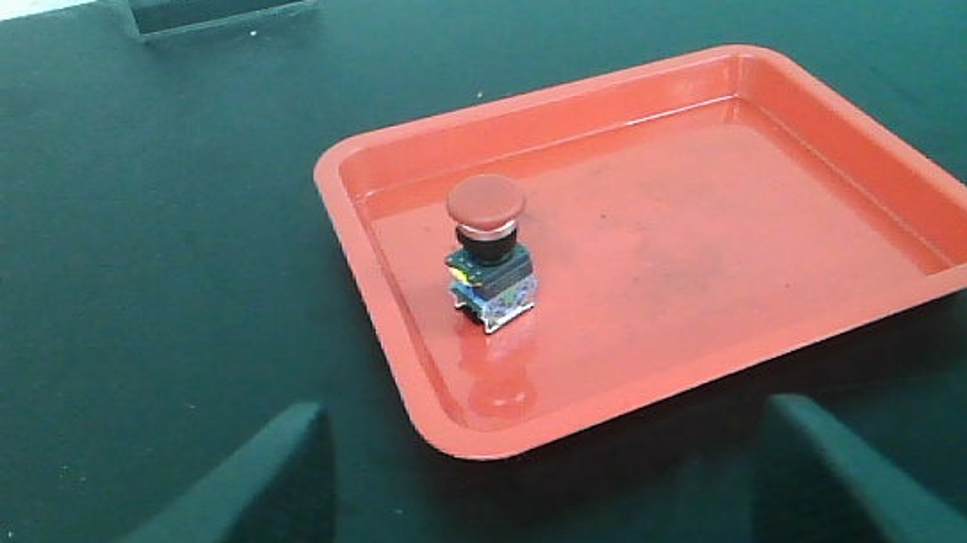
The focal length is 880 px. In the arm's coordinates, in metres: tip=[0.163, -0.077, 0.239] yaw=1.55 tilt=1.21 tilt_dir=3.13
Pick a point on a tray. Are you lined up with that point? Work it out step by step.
Tray: at (722, 219)
Going straight down, the gripper lands: below the picture
Gap right in the picture ≈ 0.105 m
Gap up in the picture ≈ 0.324 m
Picture right, in the arm's axes = (cos(yaw), sin(yaw)) = (cos(1.55), sin(1.55)) = (0.021, 1.000)
Picture up, in the arm's axes = (-sin(yaw), cos(yaw)) = (-1.000, 0.021)
Move = gap right × picture right + gap up × picture up = 0.105 × (0.021, 1.000) + 0.324 × (-1.000, 0.021) = (-0.322, 0.112) m
Target = tip + move = (0.163, -0.077) + (-0.322, 0.112) = (-0.159, 0.035) m
Distance to move = √((-0.322)² + 0.112²) = 0.341 m
Lined up (within 0.02 m)? 0.341 ≥ 0.02, so no
